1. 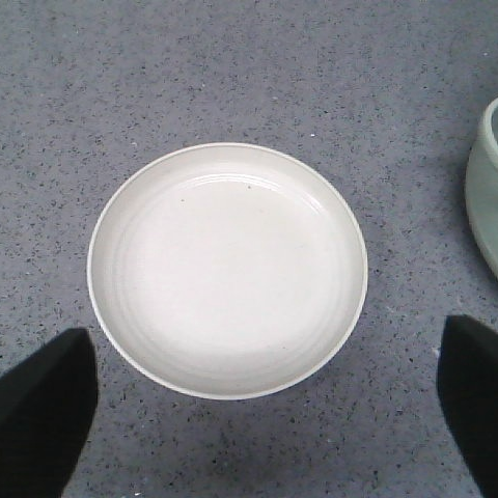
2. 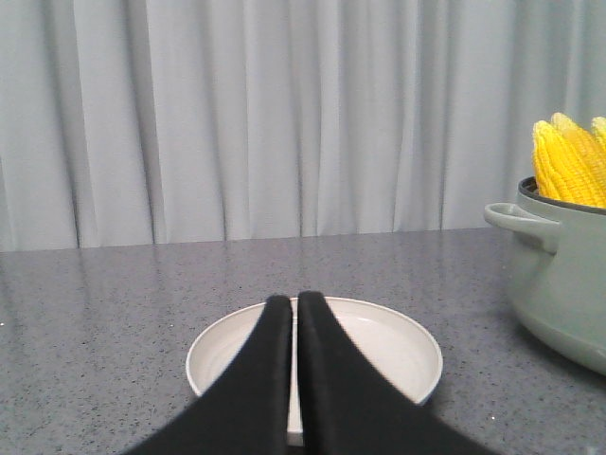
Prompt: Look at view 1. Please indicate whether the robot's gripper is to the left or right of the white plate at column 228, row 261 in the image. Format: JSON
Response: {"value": "right"}

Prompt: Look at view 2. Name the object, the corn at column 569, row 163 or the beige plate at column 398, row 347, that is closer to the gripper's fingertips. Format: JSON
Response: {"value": "beige plate"}

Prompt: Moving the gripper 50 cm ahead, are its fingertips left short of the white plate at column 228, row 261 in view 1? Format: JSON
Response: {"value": false}

